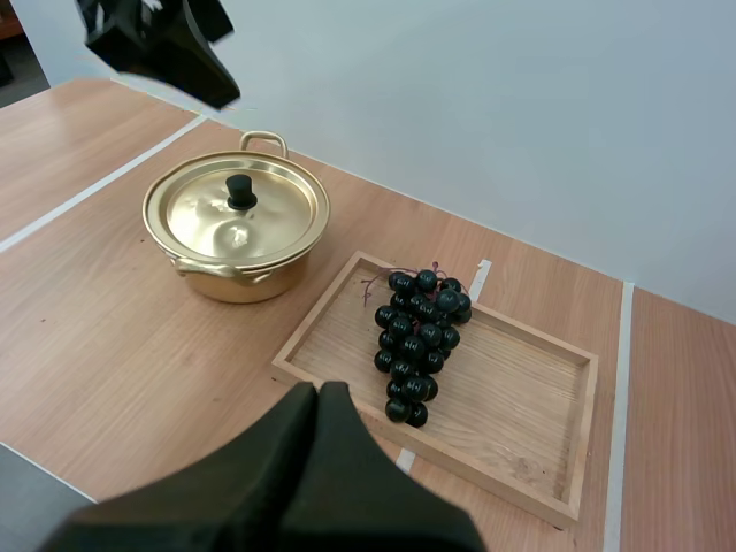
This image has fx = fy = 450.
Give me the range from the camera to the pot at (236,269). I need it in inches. 14.5 inches.
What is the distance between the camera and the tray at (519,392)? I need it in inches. 15.8 inches.
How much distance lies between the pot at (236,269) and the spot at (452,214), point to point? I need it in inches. 12.0 inches.
